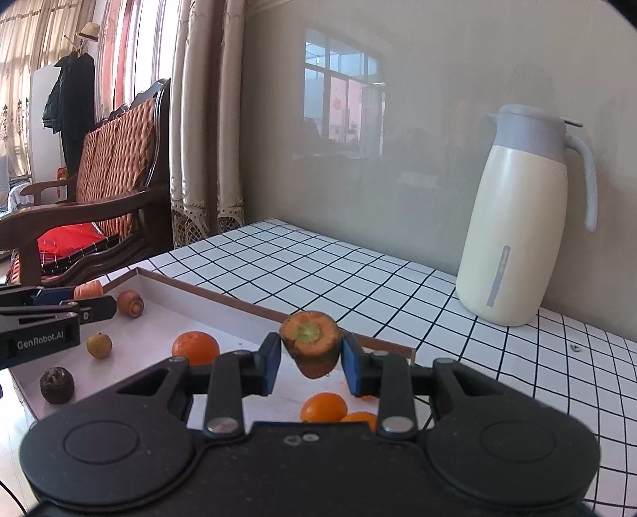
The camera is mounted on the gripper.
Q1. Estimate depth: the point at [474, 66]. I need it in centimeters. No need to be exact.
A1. ~32 cm

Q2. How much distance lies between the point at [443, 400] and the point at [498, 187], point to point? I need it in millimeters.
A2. ~308 mm

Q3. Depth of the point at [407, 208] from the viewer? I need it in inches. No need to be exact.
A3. ~19 in

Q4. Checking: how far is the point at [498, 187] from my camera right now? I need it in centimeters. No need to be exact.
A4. ~28 cm

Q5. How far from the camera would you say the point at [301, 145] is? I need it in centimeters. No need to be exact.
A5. ~57 cm

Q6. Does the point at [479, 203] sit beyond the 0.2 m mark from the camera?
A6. yes

